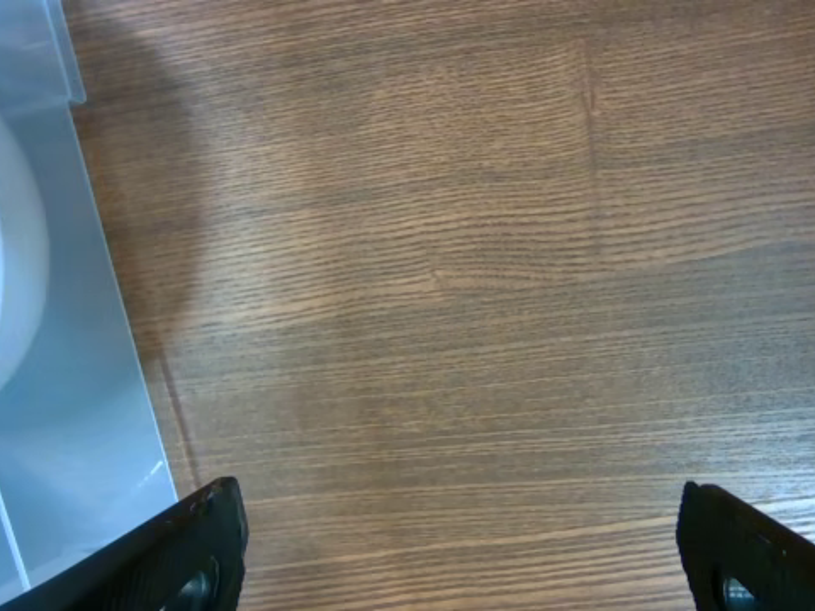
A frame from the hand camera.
end effector to the container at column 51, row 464 axial: 138 mm.
the container lateral displacement from the gripper axis: Left 210 mm.
